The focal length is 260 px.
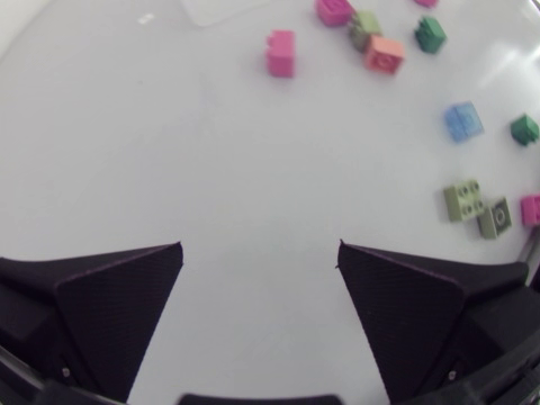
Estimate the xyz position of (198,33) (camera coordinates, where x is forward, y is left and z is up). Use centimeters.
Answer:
(22.2, 7.6, 18.0)

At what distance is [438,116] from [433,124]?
12mm

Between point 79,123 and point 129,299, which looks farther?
point 79,123

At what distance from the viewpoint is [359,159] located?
19.9cm

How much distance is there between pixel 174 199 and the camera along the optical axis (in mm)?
202

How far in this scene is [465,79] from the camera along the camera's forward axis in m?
0.204

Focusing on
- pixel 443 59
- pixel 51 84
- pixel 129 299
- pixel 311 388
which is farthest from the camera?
pixel 51 84

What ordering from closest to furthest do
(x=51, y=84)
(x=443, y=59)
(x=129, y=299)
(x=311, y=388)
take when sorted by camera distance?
1. (x=129, y=299)
2. (x=311, y=388)
3. (x=443, y=59)
4. (x=51, y=84)

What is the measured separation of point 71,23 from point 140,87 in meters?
0.269

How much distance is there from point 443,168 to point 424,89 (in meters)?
0.082

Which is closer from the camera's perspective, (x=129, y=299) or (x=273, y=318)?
(x=129, y=299)

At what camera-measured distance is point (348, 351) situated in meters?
0.181

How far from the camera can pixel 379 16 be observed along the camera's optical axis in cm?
21.7

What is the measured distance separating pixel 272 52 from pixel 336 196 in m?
0.128

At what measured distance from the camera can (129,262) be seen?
6.3 cm

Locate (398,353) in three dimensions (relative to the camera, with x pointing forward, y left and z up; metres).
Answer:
(0.060, -0.039, -0.046)

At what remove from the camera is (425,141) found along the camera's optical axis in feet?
0.650

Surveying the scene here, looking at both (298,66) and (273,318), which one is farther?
(298,66)

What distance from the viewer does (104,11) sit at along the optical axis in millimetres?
241

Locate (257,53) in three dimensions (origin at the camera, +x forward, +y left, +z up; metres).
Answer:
(0.215, 0.011, 0.143)

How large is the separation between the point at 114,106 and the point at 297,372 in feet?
1.012

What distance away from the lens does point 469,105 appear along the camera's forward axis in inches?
7.00

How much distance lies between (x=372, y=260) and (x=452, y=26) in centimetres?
35.6
